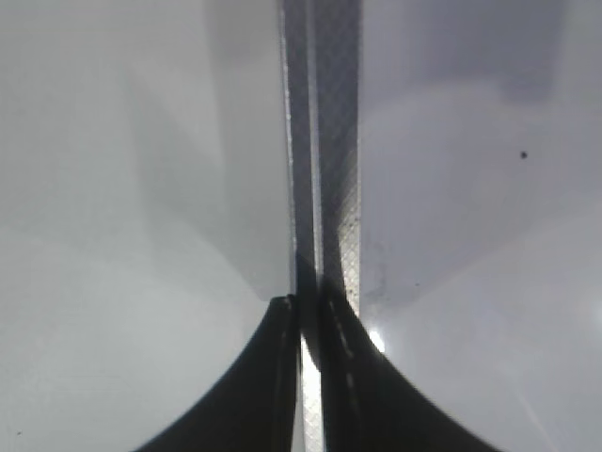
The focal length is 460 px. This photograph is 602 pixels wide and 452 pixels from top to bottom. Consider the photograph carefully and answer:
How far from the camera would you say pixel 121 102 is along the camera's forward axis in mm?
103

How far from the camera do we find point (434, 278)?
0.403ft

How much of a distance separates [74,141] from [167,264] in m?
0.036

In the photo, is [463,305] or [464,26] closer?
[464,26]

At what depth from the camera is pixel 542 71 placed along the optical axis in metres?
0.105

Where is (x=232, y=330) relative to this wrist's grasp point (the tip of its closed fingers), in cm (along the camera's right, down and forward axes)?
(-2.1, 0.1, 0.6)

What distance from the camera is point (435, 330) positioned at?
0.129 meters

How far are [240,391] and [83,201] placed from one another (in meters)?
0.063

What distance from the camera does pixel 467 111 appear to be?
4.22 inches

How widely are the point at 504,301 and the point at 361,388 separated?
0.222 feet

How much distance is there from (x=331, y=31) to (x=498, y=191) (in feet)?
0.182

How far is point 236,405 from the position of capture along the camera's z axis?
0.073 meters

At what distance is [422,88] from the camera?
10.5 cm

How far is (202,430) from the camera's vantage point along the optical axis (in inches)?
2.58

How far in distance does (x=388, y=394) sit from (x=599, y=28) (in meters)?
0.088

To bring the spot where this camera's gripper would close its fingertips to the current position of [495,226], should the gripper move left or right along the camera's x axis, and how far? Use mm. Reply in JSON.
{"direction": "right", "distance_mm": 47}

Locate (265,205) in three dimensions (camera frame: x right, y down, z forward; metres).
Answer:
(-0.009, -0.001, 0.114)

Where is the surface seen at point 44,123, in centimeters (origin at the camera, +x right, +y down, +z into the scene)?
(-5.7, -1.9, 10.4)

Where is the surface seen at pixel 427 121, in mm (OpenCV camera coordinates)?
(29, -21, 108)

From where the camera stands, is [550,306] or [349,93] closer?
[349,93]

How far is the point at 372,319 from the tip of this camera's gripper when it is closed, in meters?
0.018

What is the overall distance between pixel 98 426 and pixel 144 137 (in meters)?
0.088

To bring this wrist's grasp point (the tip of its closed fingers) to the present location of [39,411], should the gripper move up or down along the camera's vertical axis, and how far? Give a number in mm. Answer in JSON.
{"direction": "down", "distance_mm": 26}

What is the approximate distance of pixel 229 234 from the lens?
11.5 centimetres
